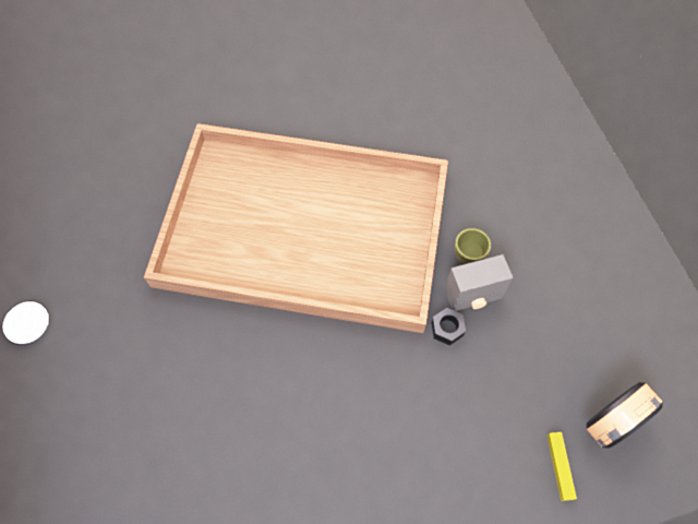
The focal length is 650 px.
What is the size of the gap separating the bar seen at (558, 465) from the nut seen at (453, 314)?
6.1 inches
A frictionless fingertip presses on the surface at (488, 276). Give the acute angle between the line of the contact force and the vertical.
0°
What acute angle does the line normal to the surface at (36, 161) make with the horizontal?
90°
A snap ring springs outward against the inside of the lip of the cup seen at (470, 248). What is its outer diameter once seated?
1.6 inches
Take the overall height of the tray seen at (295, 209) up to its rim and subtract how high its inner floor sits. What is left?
0.9 inches
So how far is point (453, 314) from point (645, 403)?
9.4 inches
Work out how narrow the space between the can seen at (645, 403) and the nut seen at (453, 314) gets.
6.9 inches
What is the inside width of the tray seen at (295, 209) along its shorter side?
9.1 inches
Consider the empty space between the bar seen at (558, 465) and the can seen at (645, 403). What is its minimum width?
1.1 inches
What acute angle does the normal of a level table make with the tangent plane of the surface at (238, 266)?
90°
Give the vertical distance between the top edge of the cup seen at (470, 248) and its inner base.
1.0 inches
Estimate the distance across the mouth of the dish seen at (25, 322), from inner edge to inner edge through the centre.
2.0 inches
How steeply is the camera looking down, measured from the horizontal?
64°
